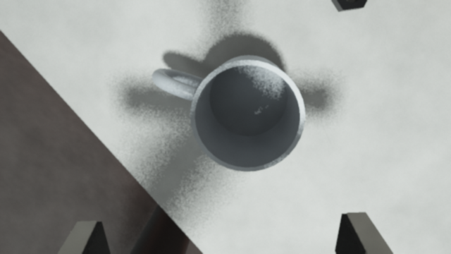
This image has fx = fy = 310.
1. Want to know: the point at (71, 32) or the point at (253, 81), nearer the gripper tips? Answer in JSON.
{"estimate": "point at (253, 81)"}
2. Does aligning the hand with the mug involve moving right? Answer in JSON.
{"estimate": true}
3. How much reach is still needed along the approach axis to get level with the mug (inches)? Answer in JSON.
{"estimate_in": 5.9}
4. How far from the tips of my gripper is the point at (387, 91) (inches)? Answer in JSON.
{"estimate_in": 7.9}
